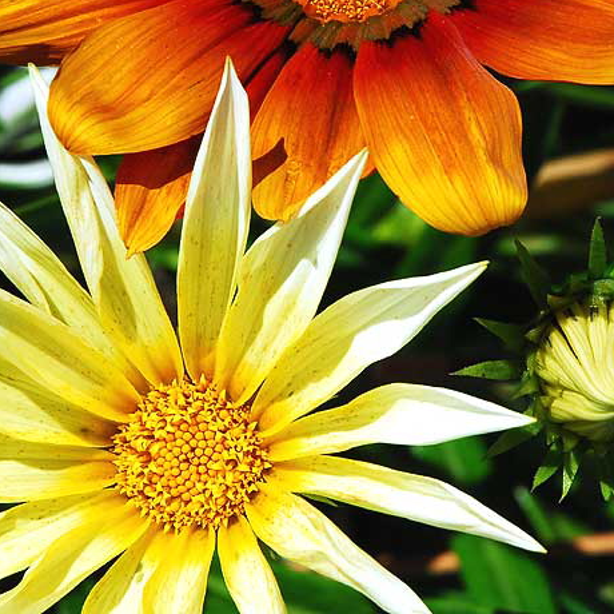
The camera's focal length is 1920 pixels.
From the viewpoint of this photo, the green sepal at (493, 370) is 197 mm away.
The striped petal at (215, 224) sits 197 mm from the camera.
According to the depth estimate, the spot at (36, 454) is 205 mm from the camera.
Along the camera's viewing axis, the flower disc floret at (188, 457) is 203 mm out.
